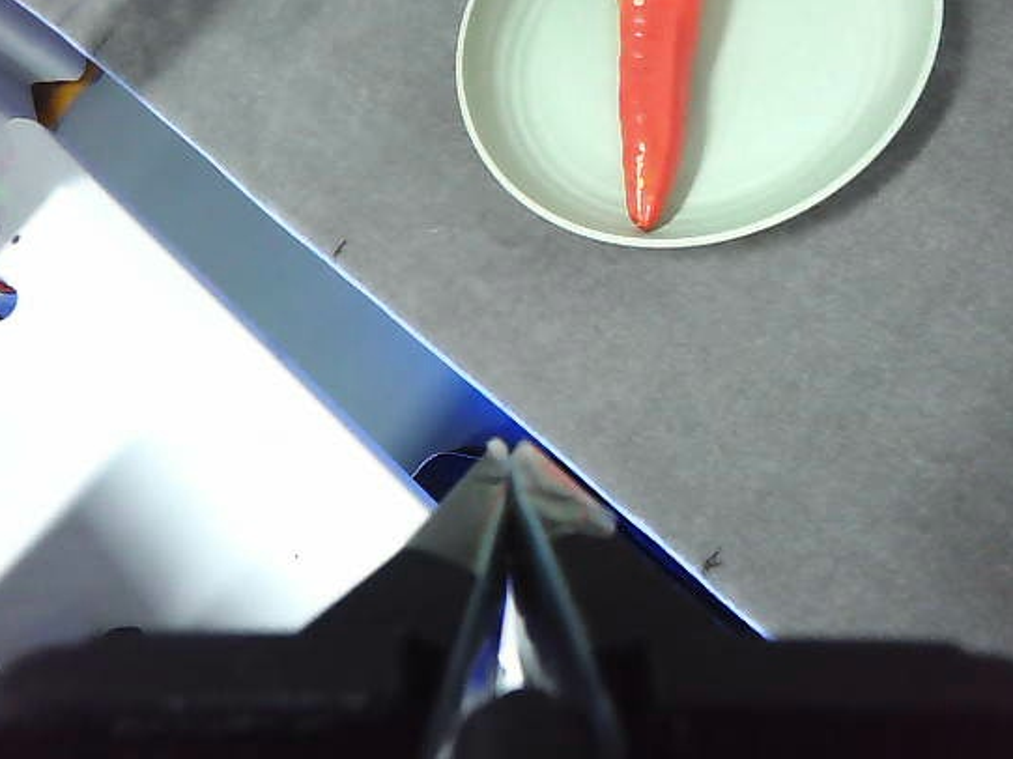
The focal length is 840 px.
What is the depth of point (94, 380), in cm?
42.4
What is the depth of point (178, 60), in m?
0.469
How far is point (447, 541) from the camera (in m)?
0.098
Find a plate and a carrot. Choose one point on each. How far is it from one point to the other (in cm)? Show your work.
Plate: at (813, 66), depth ≈ 35.2 cm
Carrot: at (662, 51), depth ≈ 34.5 cm
Gap across the image ≈ 6.4 cm
Depth gap = 35.2 − 34.5 = 0.7 cm
Total distance = √(gap across the image² + depth gap²) = √(6.4² + 0.7²) = 6.4 cm
